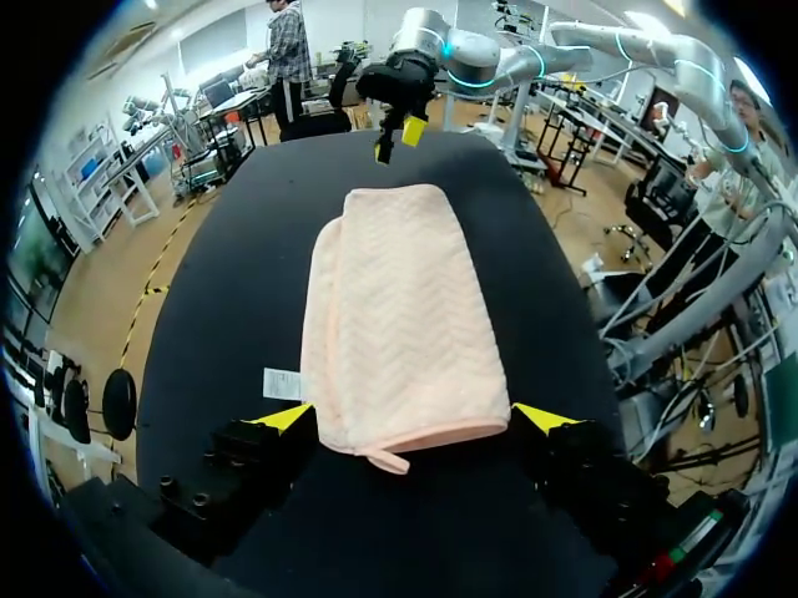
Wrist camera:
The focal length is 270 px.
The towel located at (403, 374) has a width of 8.0 in.
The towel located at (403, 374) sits 9.1 in from the camera.
